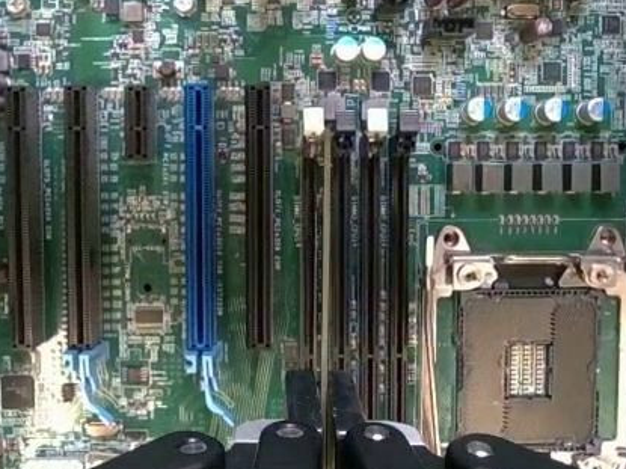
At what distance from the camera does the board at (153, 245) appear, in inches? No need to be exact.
8in or so.
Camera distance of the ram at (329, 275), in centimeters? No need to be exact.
It's about 21cm away.
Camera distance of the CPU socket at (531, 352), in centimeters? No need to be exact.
About 22cm.
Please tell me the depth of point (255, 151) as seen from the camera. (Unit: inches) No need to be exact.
Approximately 8in.
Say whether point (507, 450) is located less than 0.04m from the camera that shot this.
no
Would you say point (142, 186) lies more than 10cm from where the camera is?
yes
